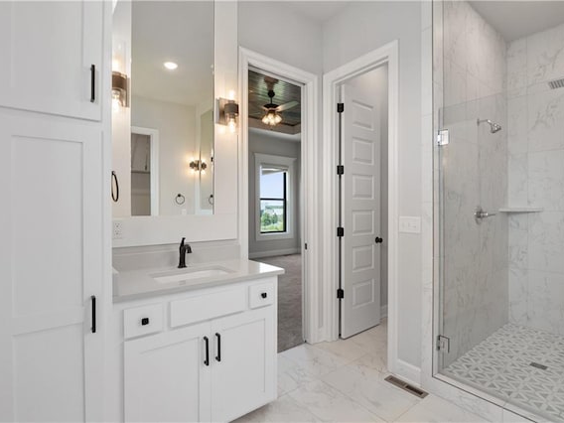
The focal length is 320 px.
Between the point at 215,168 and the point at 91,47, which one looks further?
the point at 215,168

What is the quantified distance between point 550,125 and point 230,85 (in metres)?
2.40

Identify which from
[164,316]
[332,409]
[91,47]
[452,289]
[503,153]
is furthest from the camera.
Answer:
[503,153]

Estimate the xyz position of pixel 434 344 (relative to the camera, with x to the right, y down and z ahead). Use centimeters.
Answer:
(103, 90, 218)

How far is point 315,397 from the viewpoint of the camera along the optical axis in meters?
2.06

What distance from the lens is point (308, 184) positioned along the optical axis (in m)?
2.88

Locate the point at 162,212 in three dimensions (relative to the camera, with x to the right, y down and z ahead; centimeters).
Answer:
(-77, 1, 206)

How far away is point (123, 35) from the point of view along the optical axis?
76.1 inches

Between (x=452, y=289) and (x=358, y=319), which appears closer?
(x=452, y=289)

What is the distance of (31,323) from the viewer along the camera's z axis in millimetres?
1113

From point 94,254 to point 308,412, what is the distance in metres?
1.51

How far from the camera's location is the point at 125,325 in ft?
4.56

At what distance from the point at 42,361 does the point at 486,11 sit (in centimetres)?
376

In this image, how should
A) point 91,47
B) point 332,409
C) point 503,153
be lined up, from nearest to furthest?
1. point 91,47
2. point 332,409
3. point 503,153

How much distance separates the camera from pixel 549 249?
2574mm

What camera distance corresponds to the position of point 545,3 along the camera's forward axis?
2591 millimetres

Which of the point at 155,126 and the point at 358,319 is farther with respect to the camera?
the point at 358,319

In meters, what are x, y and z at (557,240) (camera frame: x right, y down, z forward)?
(2.09, 0.22, 2.45)

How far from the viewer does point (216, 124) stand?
2.27m

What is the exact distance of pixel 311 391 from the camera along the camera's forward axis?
6.99ft

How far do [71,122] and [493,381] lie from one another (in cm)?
271

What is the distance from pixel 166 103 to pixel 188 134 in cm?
23

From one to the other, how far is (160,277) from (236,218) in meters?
0.70
